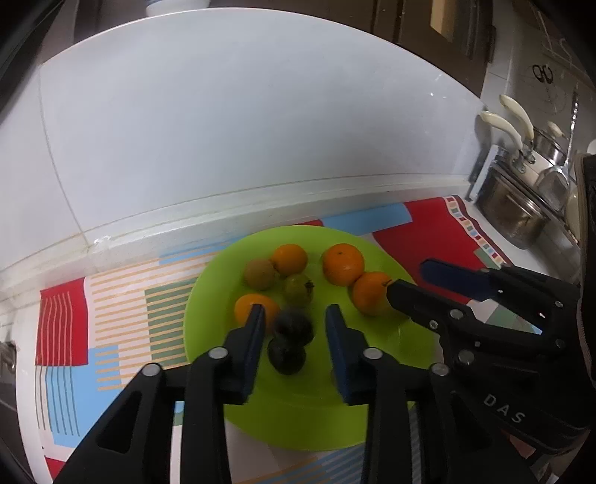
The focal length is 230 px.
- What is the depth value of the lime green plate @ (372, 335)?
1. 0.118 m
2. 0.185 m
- 2
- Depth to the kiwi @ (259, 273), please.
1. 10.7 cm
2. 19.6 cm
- 2
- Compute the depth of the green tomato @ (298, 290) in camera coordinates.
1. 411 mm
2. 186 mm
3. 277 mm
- 2
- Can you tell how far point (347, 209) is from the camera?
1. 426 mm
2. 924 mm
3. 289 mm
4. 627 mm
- 3
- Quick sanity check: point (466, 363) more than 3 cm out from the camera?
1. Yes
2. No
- 1
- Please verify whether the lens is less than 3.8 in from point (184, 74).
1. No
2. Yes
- 1
